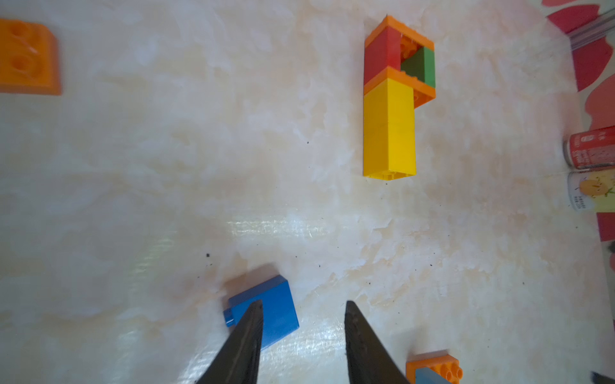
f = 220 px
Estimate the distance from the camera to the spot at pixel (x=547, y=237).

34.8 cm.

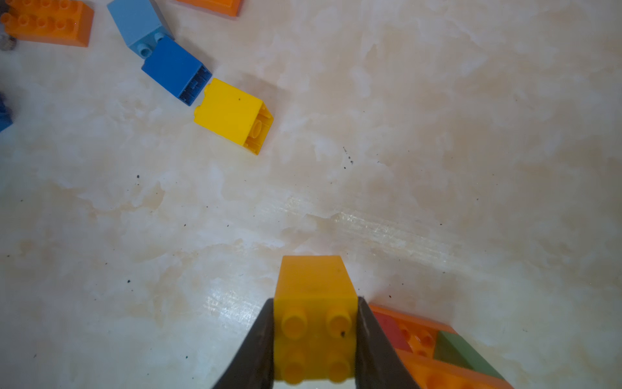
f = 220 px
Estimate the distance from the camera to the spot at pixel (x=219, y=140).

17.9 cm.

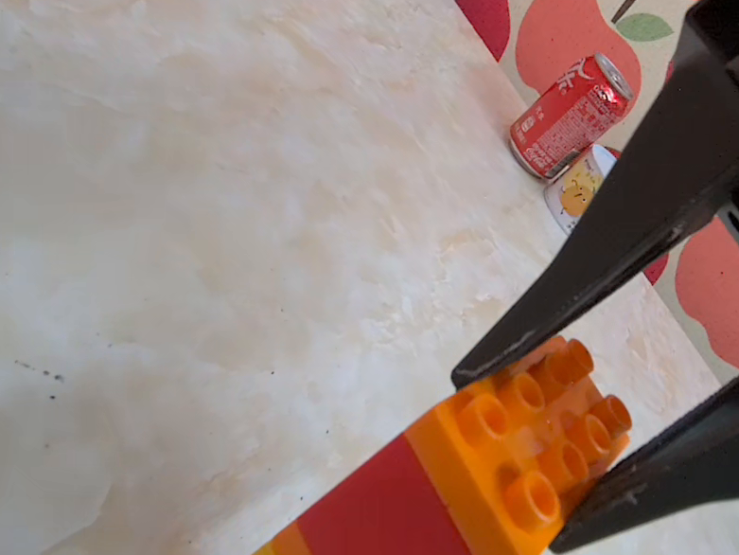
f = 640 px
Estimate the distance from the camera to the spot at pixel (x=391, y=486).

12.8 cm.

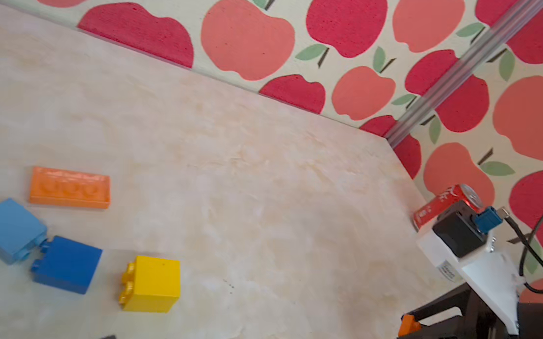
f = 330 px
Estimate the distance from the camera to the spot at pixel (x=316, y=21).

62.5 cm.

